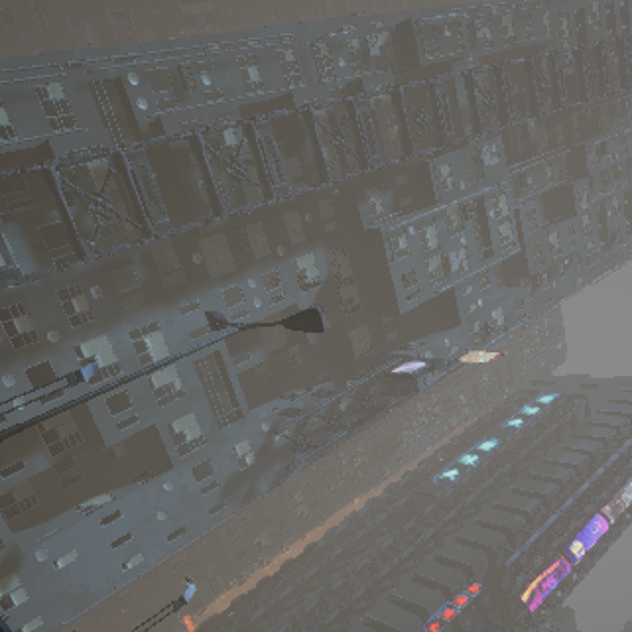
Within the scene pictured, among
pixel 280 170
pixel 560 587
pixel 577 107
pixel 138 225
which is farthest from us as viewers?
pixel 577 107

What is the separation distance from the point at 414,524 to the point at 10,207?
44274 millimetres

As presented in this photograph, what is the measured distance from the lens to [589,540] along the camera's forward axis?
58068mm

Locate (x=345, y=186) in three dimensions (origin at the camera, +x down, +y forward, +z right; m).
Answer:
(-8.06, 43.17, 2.06)

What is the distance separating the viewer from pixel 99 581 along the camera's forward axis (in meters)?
33.4

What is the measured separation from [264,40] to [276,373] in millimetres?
21868

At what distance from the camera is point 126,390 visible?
115 feet

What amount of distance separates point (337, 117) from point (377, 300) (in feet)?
40.3

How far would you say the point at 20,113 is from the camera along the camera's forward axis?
32.6 metres

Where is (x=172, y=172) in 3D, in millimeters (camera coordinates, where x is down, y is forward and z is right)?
(-7375, 36354, -7640)

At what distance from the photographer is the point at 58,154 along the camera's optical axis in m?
32.0

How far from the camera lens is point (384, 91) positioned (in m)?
43.9

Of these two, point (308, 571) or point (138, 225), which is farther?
point (308, 571)

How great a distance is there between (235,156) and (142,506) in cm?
2027

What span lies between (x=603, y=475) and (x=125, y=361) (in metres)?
47.6

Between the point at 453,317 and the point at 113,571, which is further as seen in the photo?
the point at 453,317

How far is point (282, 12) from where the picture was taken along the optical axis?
86.4 meters

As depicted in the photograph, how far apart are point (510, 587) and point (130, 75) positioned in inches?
1813

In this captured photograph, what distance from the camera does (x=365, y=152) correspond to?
42.7m

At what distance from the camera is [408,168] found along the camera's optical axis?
46.9 m

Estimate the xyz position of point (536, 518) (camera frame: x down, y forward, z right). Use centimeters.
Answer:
(1910, 5590, 2081)

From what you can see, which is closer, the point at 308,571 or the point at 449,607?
the point at 449,607

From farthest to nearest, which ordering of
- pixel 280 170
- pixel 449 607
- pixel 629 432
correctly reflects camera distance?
pixel 629 432
pixel 449 607
pixel 280 170
